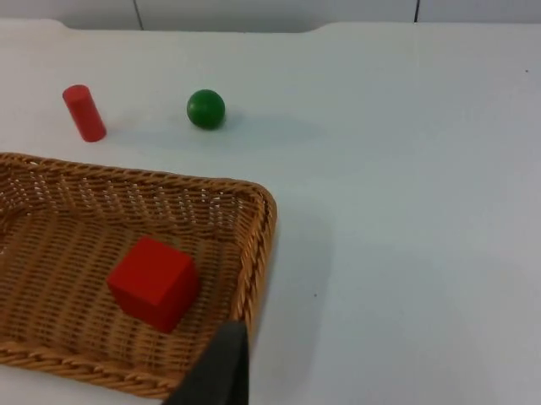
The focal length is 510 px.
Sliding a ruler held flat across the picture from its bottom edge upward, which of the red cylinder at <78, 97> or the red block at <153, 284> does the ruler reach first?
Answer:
the red block
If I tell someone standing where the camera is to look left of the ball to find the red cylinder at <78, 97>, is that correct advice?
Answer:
yes
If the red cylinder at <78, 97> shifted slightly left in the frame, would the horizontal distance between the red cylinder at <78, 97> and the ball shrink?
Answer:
no
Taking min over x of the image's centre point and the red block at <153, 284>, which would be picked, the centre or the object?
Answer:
the object
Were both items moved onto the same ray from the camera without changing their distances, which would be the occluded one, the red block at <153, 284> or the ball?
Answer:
the ball
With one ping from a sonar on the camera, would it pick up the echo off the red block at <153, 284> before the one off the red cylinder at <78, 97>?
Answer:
yes
